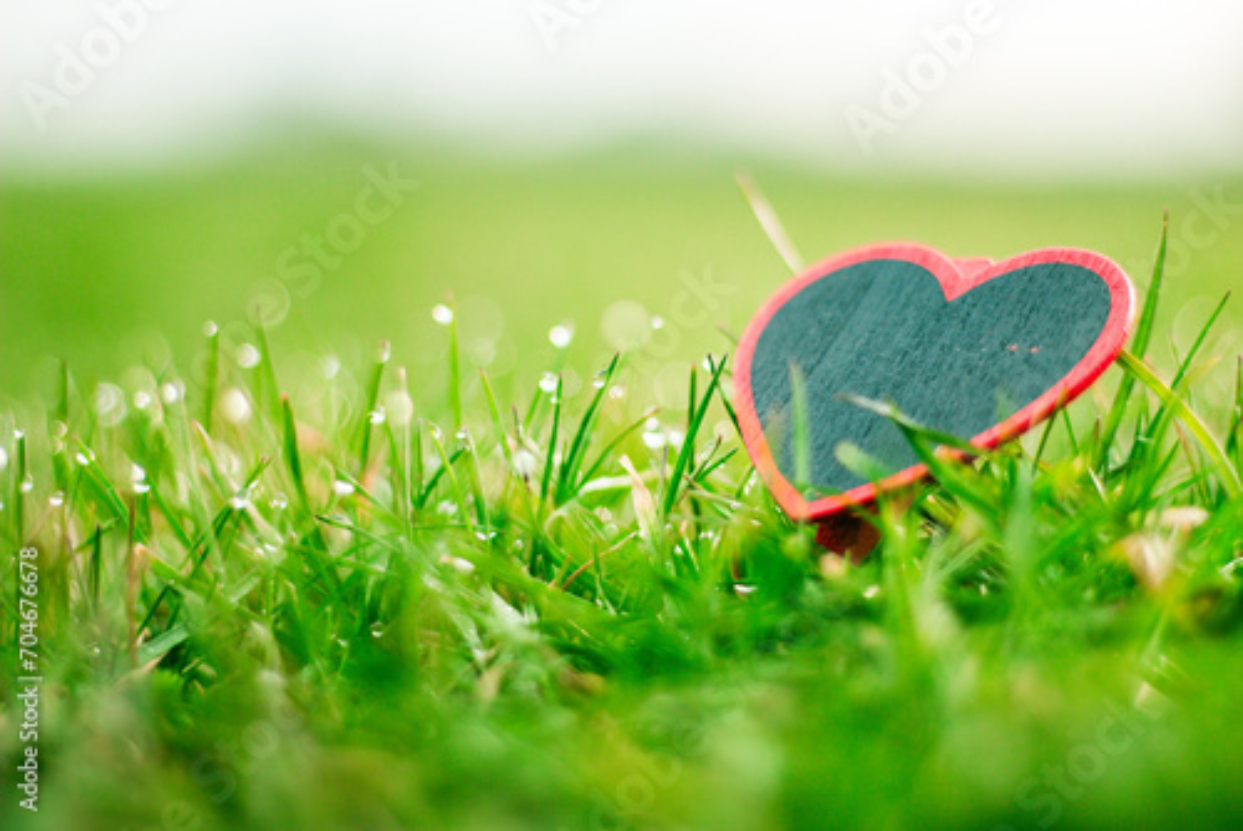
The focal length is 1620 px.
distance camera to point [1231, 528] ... 22.2 cm
